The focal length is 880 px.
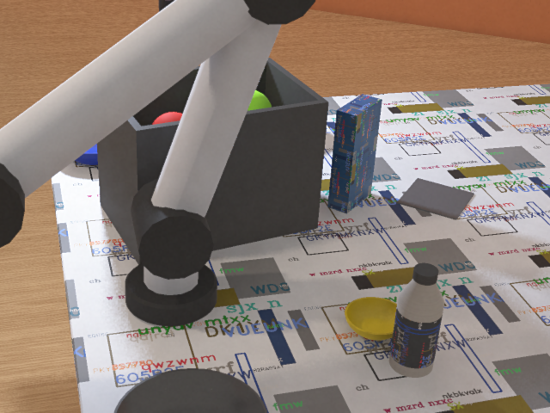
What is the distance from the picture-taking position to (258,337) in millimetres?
1170

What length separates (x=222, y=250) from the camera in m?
1.351

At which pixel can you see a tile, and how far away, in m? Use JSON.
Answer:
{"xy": [436, 198], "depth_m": 1.529}

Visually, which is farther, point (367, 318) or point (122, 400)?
point (367, 318)

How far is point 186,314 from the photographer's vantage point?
117.4 centimetres

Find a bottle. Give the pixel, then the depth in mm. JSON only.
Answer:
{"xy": [417, 323], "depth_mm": 1075}

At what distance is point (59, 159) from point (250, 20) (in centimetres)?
26.7

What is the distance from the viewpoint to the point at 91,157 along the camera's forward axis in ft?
5.030

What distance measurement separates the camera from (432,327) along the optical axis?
3.544 ft

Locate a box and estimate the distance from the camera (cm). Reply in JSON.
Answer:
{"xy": [354, 152], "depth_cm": 141.7}

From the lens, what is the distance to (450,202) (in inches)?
59.79

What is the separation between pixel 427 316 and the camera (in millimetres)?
1068

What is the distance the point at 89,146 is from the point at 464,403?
544 millimetres

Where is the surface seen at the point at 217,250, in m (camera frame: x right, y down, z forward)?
(-0.087, 0.068, 1.350)

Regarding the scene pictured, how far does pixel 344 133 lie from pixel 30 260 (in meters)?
1.429

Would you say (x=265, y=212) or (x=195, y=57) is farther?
(x=265, y=212)

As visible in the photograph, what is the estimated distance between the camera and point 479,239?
1.420 meters

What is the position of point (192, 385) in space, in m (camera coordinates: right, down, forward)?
(-0.099, 0.214, 1.055)

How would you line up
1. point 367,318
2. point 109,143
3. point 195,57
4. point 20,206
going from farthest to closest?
point 109,143
point 367,318
point 195,57
point 20,206

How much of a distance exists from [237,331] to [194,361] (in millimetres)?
84

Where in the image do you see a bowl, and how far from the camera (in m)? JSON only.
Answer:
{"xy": [371, 317], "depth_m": 1.214}
